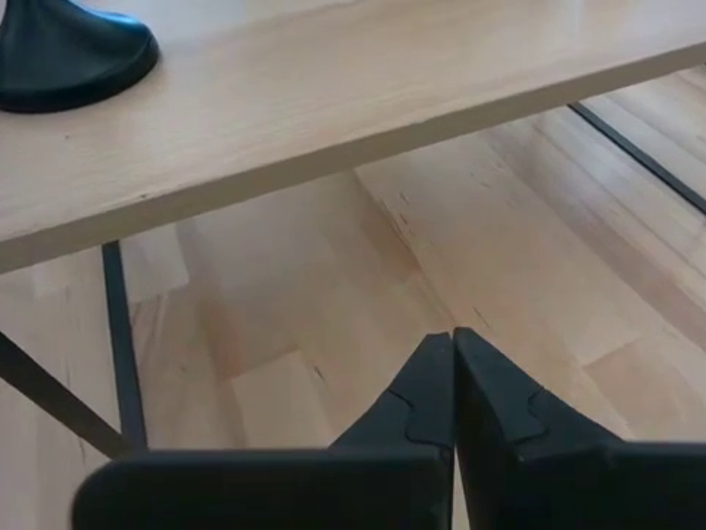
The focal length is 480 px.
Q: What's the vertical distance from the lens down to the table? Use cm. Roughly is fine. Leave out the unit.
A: 9
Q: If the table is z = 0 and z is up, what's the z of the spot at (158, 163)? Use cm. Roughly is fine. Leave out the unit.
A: 0
